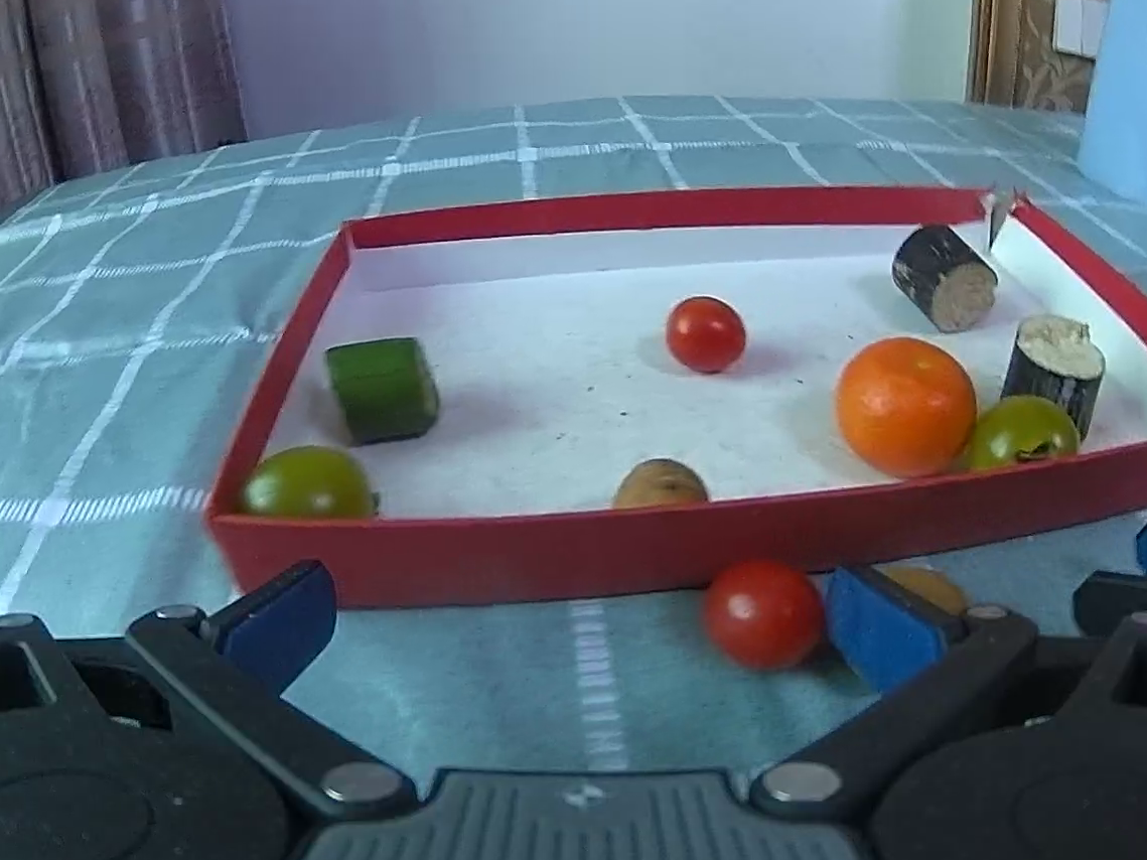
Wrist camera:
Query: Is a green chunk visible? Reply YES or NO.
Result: YES
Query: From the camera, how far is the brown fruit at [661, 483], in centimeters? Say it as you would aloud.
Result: eighteen centimetres
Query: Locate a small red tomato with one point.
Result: [706, 332]
